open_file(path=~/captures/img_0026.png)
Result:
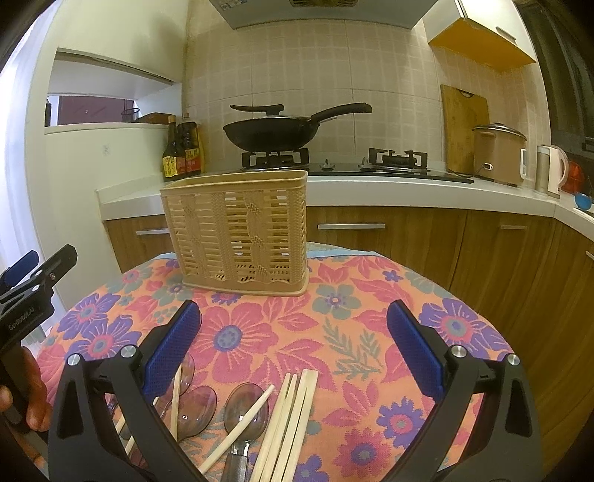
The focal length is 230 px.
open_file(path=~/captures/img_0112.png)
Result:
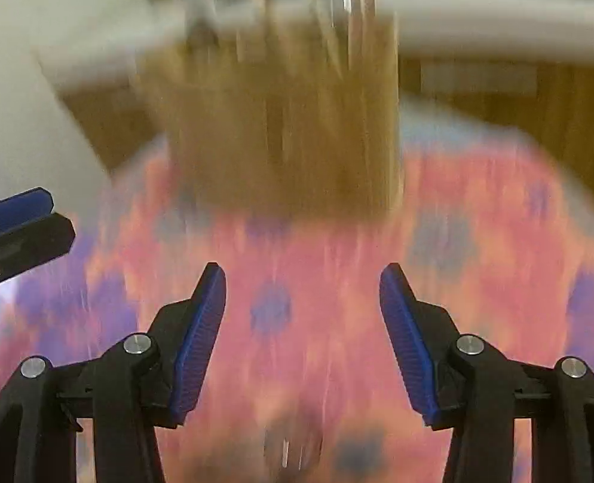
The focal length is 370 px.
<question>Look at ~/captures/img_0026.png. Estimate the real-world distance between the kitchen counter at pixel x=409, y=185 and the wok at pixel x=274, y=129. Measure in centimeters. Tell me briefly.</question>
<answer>roughly 39.0 cm</answer>
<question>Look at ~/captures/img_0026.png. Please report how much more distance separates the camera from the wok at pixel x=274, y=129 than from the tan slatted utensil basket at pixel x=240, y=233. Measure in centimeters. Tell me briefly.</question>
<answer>Approximately 32.7 cm.</answer>
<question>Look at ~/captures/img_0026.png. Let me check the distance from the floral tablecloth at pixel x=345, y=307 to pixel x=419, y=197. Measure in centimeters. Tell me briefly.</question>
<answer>Looks like 31.3 cm.</answer>
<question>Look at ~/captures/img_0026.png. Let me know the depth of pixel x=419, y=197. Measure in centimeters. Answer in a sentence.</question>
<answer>It's about 42.4 cm away.</answer>
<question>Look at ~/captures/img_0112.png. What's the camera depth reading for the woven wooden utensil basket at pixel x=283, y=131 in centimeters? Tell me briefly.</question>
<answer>Looks like 22.7 cm.</answer>
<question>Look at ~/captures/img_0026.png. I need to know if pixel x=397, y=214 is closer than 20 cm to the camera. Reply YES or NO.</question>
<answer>NO</answer>
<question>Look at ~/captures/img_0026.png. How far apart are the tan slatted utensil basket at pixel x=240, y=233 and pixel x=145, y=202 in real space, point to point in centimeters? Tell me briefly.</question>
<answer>Close to 39.1 cm.</answer>
